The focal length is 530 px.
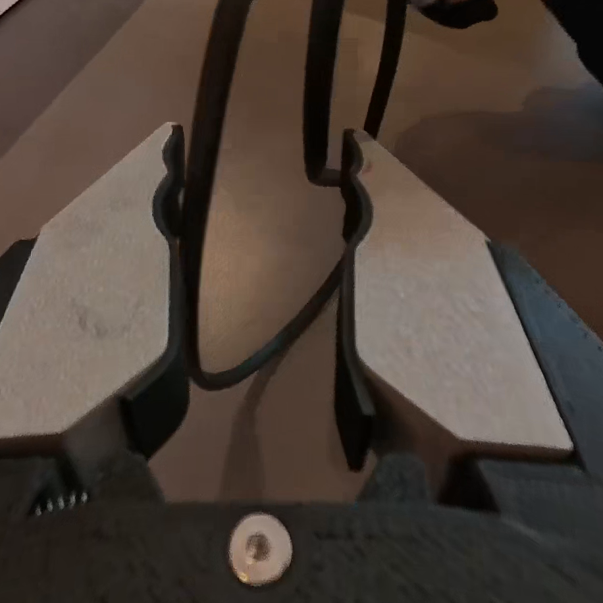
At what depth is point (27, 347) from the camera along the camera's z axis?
0.07 meters

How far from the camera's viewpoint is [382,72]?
0.643 feet

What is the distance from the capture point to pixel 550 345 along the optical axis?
81mm

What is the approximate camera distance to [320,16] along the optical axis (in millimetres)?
102

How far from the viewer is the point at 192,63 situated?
11.70 inches
